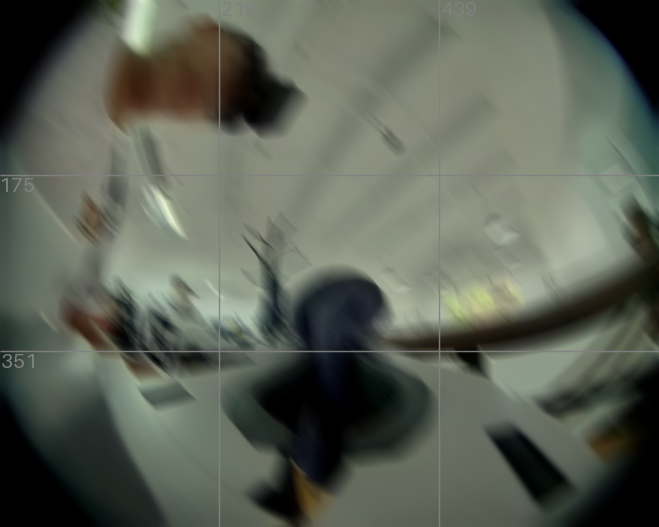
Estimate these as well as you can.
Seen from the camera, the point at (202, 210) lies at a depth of 352 centimeters.
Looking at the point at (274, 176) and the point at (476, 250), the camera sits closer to the point at (274, 176).
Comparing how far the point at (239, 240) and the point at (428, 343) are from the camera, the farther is the point at (239, 240).
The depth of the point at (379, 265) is 746 centimeters.
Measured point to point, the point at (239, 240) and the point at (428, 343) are 568 centimeters apart.
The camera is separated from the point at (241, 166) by 256 centimeters.
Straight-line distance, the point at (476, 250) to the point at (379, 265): 478 centimeters.
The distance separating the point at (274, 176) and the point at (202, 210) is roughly 238 centimeters.
